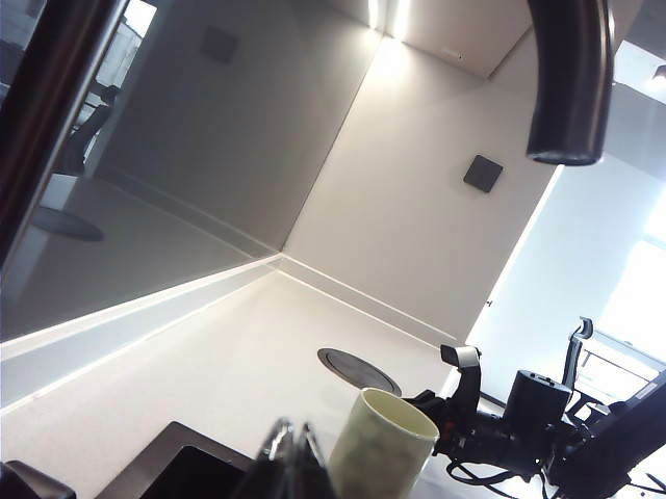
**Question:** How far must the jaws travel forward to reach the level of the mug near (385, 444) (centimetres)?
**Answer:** 22.5 cm

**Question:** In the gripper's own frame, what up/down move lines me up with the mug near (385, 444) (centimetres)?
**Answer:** 28.1 cm down

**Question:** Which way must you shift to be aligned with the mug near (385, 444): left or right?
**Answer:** Right

